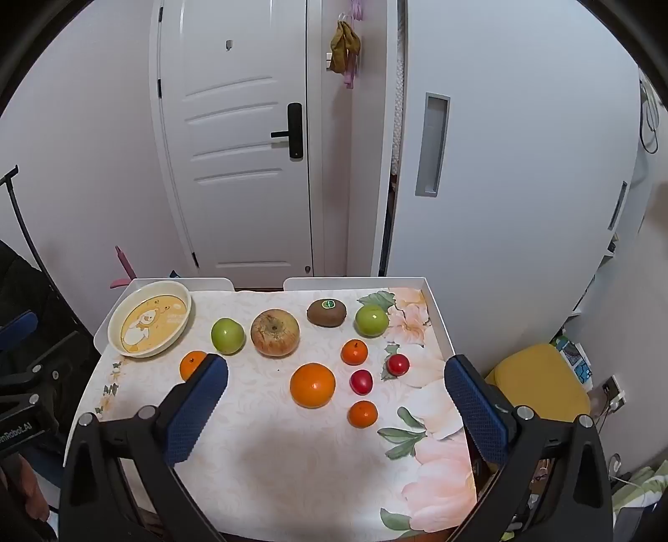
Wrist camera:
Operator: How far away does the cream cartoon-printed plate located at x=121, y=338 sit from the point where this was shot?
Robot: 14.4 in
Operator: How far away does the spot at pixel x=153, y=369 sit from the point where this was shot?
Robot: 13.3 in
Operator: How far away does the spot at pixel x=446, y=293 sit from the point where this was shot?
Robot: 24.0 in
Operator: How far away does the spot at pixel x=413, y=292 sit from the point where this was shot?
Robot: 18.8 in
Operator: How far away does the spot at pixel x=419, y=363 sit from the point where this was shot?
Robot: 14.3 in
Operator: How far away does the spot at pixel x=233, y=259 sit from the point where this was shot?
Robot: 57.9 in
